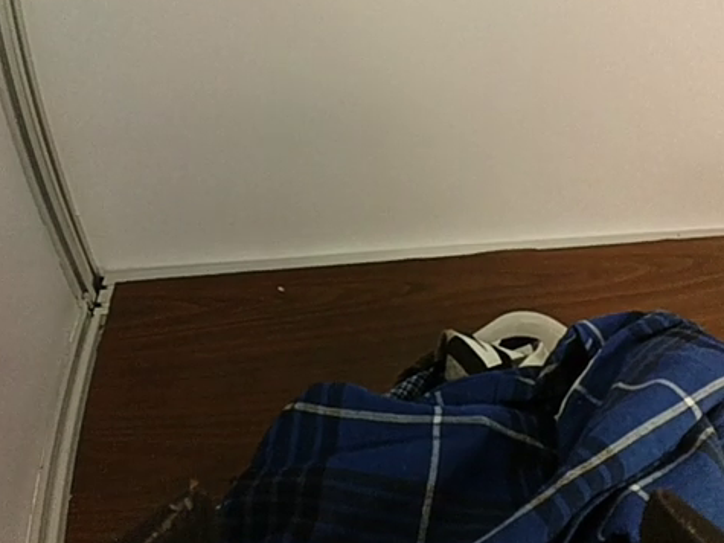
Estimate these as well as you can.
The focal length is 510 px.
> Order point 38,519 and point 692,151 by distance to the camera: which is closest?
Point 38,519, I think.
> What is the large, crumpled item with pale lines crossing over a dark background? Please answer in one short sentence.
It is a piece of blue plaid fabric.
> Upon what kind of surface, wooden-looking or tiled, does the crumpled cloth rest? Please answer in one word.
Wooden-looking
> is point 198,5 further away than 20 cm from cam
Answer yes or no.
yes
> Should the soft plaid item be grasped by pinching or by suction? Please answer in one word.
Pinching
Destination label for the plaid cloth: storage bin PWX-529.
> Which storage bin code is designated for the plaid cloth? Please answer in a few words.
Storage bin PWX-529
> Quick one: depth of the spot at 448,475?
The depth is 20.3 cm.
